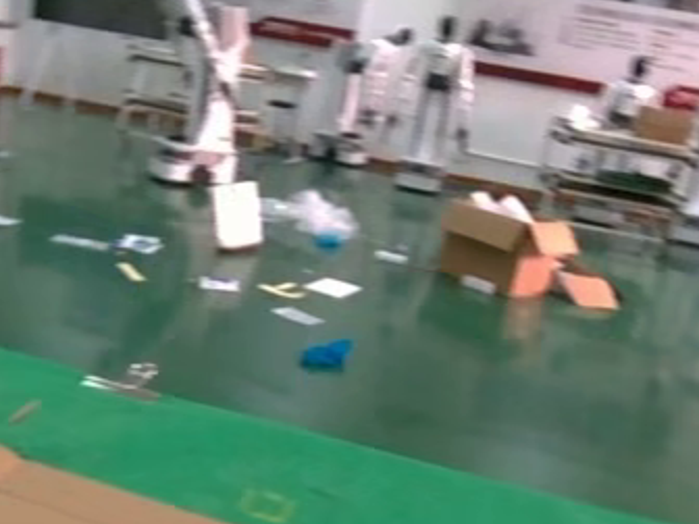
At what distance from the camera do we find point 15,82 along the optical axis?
21.295 feet

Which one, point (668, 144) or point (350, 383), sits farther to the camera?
point (668, 144)

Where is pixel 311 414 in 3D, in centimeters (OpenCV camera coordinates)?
(-12.6, 49.9, 262.2)

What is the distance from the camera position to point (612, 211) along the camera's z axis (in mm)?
5815

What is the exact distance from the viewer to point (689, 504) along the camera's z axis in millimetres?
2466

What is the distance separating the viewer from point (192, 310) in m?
3.30

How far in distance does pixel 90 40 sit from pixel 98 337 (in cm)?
412.5

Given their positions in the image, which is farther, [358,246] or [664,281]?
[664,281]

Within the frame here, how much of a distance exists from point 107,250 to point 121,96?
284.9 cm

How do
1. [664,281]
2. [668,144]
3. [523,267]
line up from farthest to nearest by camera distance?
[668,144] > [664,281] > [523,267]

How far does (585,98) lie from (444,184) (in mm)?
1128

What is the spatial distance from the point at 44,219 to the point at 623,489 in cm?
302.4

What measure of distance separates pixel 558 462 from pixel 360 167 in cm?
393.9

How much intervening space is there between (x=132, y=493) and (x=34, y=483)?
0.07m

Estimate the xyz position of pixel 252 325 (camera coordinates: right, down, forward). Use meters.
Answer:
(-0.391, 0.259, 3.275)

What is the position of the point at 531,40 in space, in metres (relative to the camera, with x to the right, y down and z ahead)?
(1.262, -1.530, 5.915)

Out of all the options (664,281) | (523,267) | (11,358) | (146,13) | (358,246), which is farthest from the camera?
(146,13)

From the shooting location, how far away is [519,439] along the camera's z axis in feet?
8.87

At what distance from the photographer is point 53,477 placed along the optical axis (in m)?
0.61

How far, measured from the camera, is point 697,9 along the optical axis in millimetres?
5636

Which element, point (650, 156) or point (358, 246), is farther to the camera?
point (650, 156)

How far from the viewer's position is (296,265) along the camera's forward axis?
414.5 centimetres

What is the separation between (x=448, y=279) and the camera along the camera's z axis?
14.492 feet
